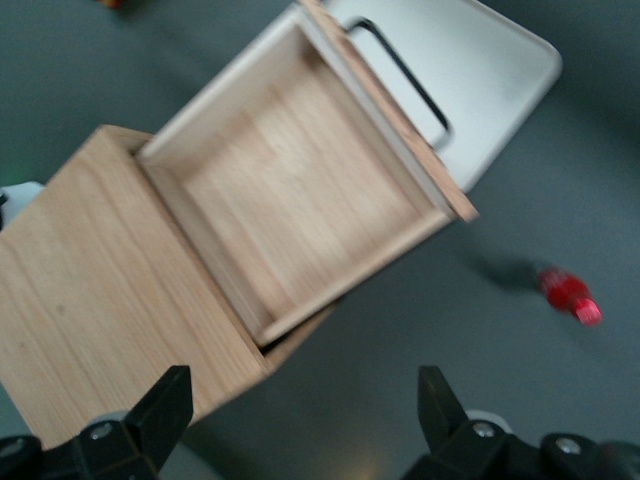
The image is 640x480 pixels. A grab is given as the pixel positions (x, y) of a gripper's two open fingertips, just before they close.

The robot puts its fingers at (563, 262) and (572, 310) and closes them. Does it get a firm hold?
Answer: No

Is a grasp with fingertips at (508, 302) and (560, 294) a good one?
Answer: No

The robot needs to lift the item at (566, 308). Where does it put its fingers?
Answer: [[549, 315], [605, 288]]

